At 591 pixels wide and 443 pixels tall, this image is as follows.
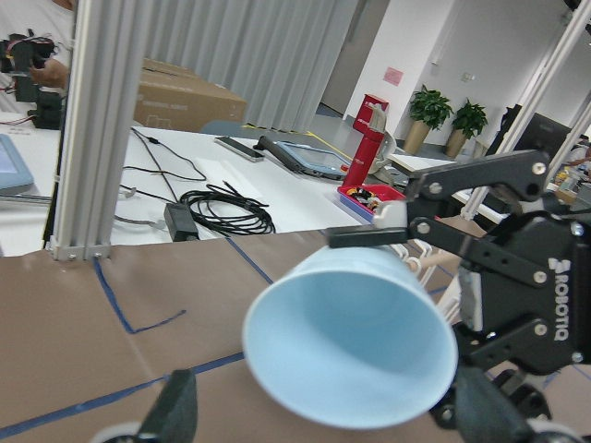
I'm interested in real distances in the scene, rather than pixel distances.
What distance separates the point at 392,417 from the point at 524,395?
0.279ft

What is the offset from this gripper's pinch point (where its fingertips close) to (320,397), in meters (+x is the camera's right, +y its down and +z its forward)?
(-0.002, 0.025, 0.042)

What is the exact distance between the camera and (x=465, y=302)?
22.2 centimetres

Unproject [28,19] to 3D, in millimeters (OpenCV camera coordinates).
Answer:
(-818, -618, 1291)

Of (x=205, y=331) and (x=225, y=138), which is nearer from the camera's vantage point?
(x=205, y=331)

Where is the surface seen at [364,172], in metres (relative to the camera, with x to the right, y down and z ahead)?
(0.221, -0.170, 1.423)

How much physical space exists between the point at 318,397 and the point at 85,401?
11.71 inches

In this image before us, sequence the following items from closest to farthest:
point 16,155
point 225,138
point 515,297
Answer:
point 515,297 < point 16,155 < point 225,138

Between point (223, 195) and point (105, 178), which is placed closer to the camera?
point (105, 178)

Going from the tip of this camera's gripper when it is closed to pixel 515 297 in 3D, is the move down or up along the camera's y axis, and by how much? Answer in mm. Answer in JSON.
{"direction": "up", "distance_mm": 20}

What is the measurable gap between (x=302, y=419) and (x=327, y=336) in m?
0.286

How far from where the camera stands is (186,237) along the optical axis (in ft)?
2.675

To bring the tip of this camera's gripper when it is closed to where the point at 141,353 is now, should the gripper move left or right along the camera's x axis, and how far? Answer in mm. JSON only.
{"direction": "left", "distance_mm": 183}

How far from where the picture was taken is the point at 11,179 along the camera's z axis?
0.741 metres

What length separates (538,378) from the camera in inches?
8.81

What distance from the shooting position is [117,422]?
392mm

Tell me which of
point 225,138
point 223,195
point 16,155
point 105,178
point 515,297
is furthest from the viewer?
point 225,138

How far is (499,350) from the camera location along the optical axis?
0.212 meters

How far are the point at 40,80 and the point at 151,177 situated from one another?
402 millimetres

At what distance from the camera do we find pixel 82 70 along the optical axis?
43.3cm

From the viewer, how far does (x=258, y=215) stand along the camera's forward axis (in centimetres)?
100.4

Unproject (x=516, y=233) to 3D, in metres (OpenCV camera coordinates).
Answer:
(0.108, 0.005, 0.210)

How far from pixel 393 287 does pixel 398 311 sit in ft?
0.042

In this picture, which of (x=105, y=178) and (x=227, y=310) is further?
(x=227, y=310)

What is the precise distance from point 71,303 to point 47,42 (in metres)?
0.835

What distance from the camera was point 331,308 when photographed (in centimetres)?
23.6

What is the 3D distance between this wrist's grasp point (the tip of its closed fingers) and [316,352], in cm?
6.4
